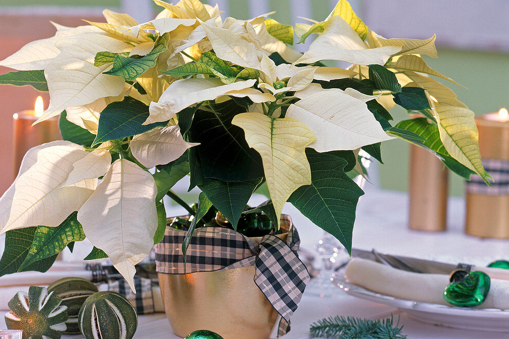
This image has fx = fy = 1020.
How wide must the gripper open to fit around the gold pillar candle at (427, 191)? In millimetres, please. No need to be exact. About 63 millimetres.
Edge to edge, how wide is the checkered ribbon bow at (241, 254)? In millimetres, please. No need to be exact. About 151 millimetres.
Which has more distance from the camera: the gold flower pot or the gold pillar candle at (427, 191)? The gold pillar candle.
